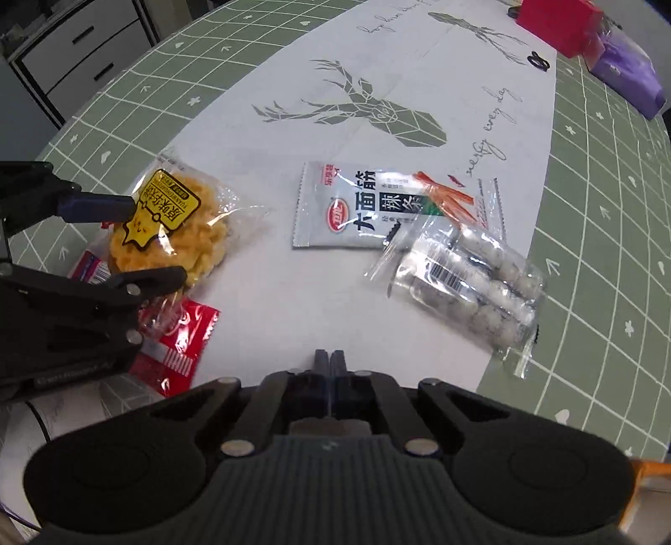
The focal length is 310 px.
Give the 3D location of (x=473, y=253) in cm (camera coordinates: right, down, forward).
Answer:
(8.0, -1.7, 16.3)

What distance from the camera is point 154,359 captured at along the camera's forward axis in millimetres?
168

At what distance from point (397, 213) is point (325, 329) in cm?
8.2

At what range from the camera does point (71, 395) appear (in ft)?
0.527

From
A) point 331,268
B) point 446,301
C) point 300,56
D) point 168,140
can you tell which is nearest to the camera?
point 446,301

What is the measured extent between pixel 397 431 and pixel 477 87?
32.2 cm

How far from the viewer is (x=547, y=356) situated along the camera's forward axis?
0.164 metres

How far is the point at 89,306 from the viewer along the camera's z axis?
0.318ft

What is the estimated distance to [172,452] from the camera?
0.164ft

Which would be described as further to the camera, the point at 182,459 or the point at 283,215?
the point at 283,215

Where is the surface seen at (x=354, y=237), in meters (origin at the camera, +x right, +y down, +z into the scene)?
(0.014, -0.027, 0.186)

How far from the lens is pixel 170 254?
16.4 centimetres

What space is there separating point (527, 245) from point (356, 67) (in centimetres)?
22.6

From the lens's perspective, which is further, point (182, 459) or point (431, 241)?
point (431, 241)

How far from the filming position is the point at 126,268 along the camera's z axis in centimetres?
16.3

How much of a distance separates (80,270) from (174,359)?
4.49 inches

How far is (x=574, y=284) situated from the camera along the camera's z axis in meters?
0.179

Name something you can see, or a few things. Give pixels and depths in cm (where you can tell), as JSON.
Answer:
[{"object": "purple pouch", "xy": [629, 73]}, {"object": "white noodle-snack sachet", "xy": [377, 207], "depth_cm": 18.9}, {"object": "red packet", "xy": [178, 342], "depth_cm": 17.1}]
